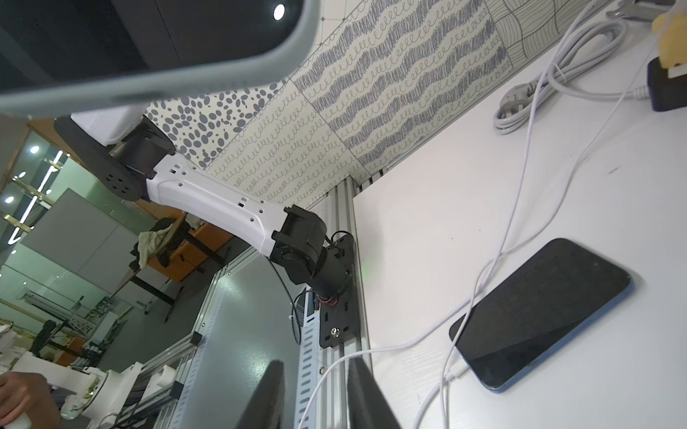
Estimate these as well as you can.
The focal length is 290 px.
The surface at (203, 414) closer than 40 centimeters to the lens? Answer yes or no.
no

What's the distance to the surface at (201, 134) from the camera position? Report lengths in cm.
65.9 centimeters

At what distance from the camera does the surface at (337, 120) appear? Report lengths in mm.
659 millimeters

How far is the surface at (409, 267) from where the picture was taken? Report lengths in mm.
430 millimeters

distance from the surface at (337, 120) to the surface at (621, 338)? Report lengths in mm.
554 millimeters

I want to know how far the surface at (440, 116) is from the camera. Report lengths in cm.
67.0 centimeters

